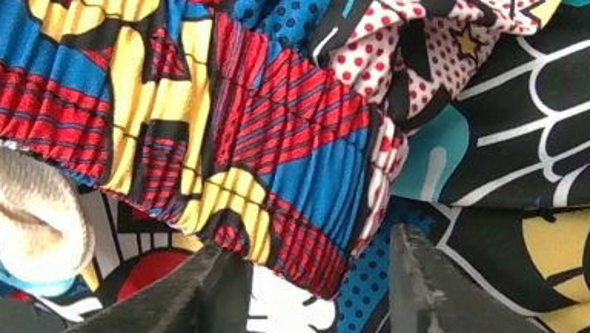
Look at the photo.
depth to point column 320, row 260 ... 14.4 cm
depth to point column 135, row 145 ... 13.4 cm
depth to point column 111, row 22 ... 13.3 cm
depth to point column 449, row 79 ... 16.5 cm
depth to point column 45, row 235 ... 17.9 cm
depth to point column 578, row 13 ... 17.4 cm
